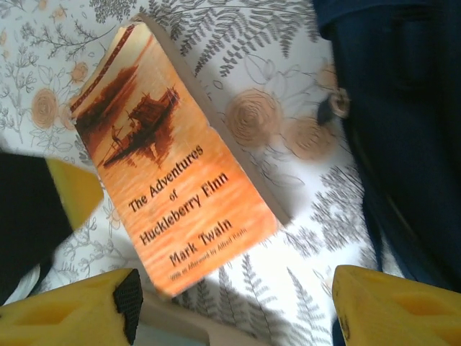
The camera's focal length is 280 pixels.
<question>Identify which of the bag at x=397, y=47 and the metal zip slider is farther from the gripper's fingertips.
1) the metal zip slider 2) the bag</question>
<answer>2</answer>
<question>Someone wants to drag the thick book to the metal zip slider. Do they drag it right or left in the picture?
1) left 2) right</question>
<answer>2</answer>
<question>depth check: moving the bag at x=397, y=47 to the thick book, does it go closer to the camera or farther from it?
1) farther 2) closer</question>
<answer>1</answer>
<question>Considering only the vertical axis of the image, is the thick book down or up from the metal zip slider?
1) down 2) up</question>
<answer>1</answer>
